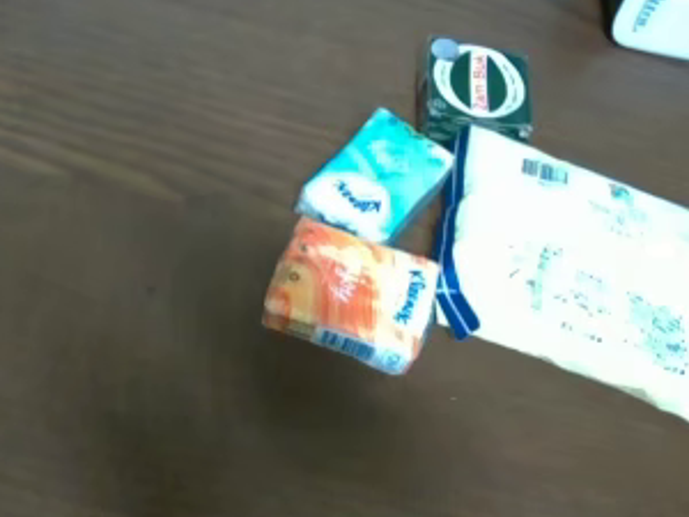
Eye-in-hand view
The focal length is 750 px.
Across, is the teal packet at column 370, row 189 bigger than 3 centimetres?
yes
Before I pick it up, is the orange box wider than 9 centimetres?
no
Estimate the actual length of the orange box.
7 centimetres
